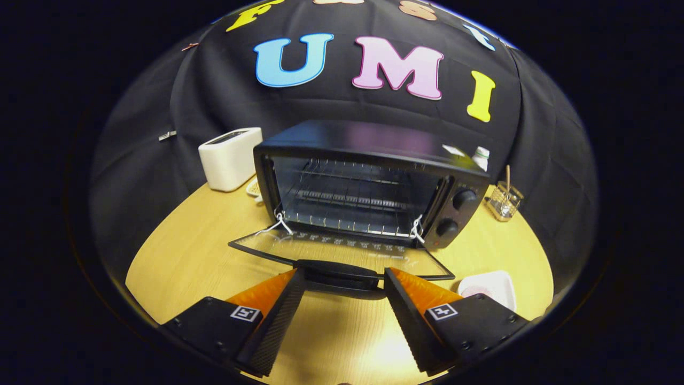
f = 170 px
Q1. Please tell me the depth of the point at (334, 300) as seen from the camera. (in centimeters) A rough figure will do.
A1. 21 cm.

Q2. Is the distance from the camera to the point at (425, 312) greater than the distance to the point at (252, 174)? Return a boolean.
A2. False

Q3. Of the point at (287, 217) and the point at (239, 197), is the latter farther from the camera? Return a boolean.
A3. True

Q4. What distance separates the point at (418, 208) from the camera, in centimeters? A rough figure will do.
A4. 28 cm.

Q5. Give an estimate of the distance between the point at (239, 197) and the point at (418, 208). (in centimeters) A rough figure will do.
A5. 42 cm.

Q6. The point at (217, 212): less than 20 cm from camera? Return a boolean.
A6. False

Q7. Between the point at (217, 212) and the point at (252, 174), what's the distance, in centimeters? A rough figure will do.
A7. 18 cm.

Q8. For the log: distance between the point at (287, 217) and the point at (334, 300), in centimeters? A rough figure will do.
A8. 18 cm.

